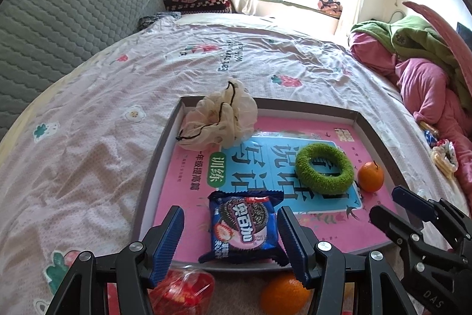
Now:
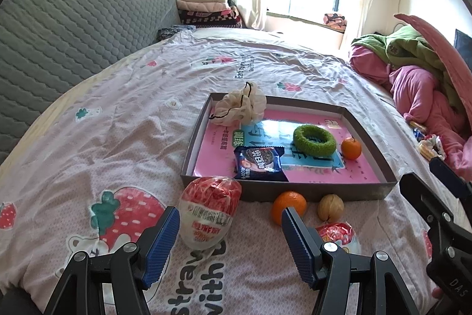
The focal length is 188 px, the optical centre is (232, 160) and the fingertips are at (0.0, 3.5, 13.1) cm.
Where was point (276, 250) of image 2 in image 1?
out of view
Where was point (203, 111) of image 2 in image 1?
[169, 126]
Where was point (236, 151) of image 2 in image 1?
[212, 198]
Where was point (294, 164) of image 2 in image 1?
[297, 212]
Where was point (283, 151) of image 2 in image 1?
[282, 193]
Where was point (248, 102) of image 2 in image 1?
[230, 114]
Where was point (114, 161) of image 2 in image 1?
[64, 205]
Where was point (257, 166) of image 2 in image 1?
[241, 236]
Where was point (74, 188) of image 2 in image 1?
[26, 245]
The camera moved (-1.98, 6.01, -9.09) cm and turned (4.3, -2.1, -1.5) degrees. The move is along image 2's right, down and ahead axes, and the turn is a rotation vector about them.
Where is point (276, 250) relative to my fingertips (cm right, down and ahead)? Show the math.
In image 1: out of view, so can't triangulate
Estimated depth ≈ 17.7 cm
Right of the camera ≈ 4.6 cm
Down from the camera ≈ 9.4 cm
From the fingertips = (right, down, depth) − fingertips = (4.6, 9.4, 17.7) − (0.0, 3.5, 13.1) = (4.6, 5.9, 4.6) cm
Between the fingers? no
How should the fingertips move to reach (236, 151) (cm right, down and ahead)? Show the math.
In image 1: (212, 198)
Lens distortion: small
Corrected for the turn = (212, 198) rotated by (-4.3, 2.1, 1.5) degrees = (217, 212)
Shift in y = 212 − 151 = 61 px
Pixels from centre = 212 − 160 = 52 px
Depth = (focal length × move down − pixels from centre × move ahead) ÷ shift = (188 × 6.01 − 52 × (-9.09)) ÷ 61 = (1129.88 − (-472.68)) ÷ 61 = 1602.56 ÷ 61 = 26.3 cm
Right of the camera = (x − centre x) × depth ÷ focal length = (236 − 232) × 26.3 ÷ 188 = 0.6 cm
Down from the camera = (y − centre y) × depth ÷ focal length = (151 − 160) × 26.3 ÷ 188 = -1.3 cm
From the fingertips = (right, down, depth) − fingertips = (0.6, -1.3, 26.3) − (0.0, 3.5, 13.1) = (0.6, -4.8, 13.2) cm
Between the fingers? no
